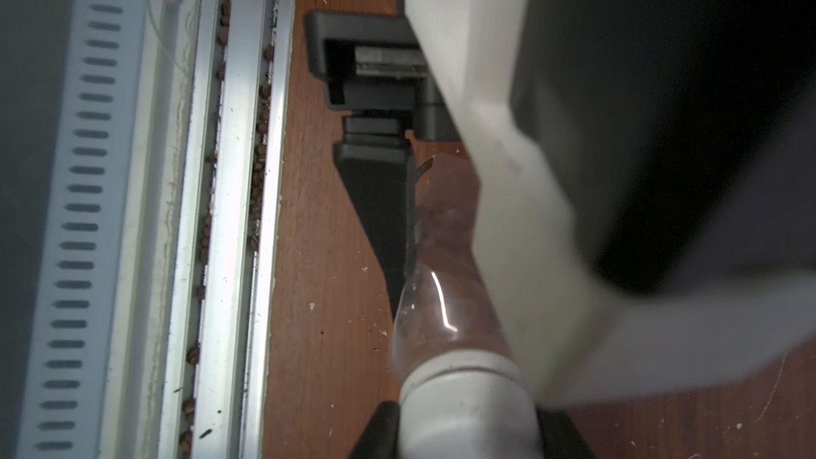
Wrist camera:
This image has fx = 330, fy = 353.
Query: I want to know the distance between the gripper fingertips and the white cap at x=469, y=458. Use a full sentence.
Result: The white cap at x=469, y=458 lies roughly 1.9 cm from the fingertips.
